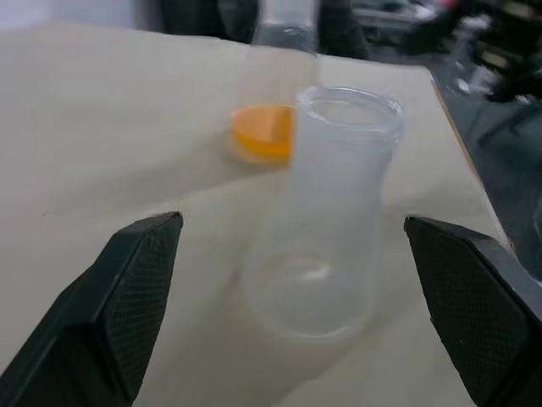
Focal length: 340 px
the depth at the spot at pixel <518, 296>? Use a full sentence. The estimated depth of the spot at pixel <518, 296> from the camera is 6.0 centimeters.
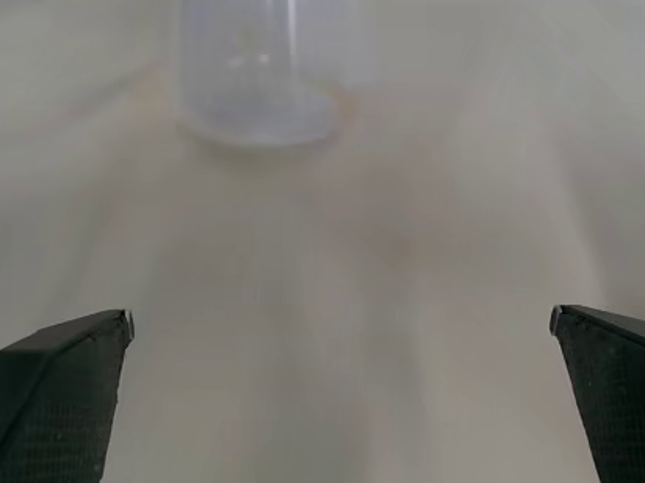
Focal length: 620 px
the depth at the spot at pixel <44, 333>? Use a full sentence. The estimated depth of the spot at pixel <44, 333> from the camera is 8.1 centimeters.
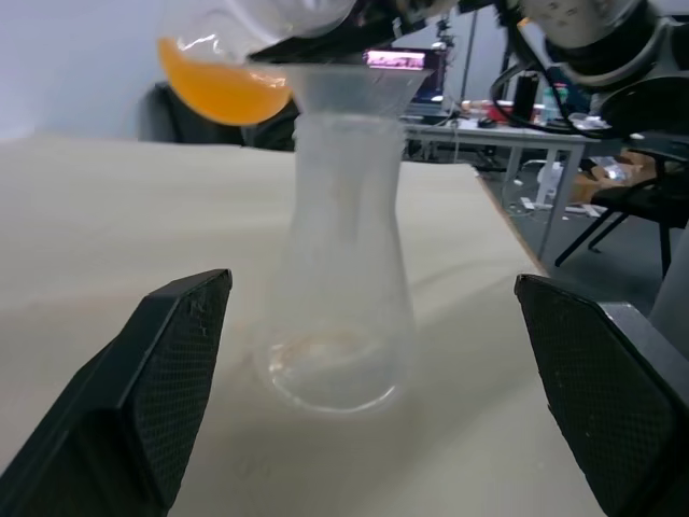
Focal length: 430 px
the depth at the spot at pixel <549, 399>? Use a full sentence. The estimated depth of the spot at pixel <549, 399> from the camera is 8.9 centimeters.
